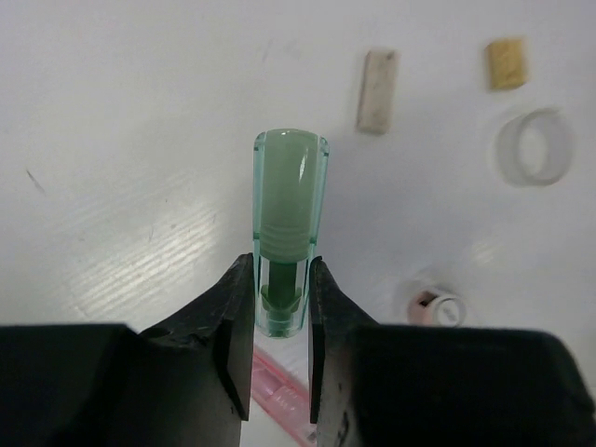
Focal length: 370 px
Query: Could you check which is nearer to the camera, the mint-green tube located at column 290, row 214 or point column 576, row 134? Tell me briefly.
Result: Closer: the mint-green tube located at column 290, row 214
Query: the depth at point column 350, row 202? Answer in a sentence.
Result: It's about 9.9 inches away.
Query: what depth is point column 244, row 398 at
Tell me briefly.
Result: 4.4 inches.
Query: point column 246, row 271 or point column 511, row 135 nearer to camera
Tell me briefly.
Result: Should be point column 246, row 271.
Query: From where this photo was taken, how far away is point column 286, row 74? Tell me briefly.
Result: Estimated at 9.5 inches.
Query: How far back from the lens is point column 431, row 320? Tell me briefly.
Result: Close to 9.3 inches.
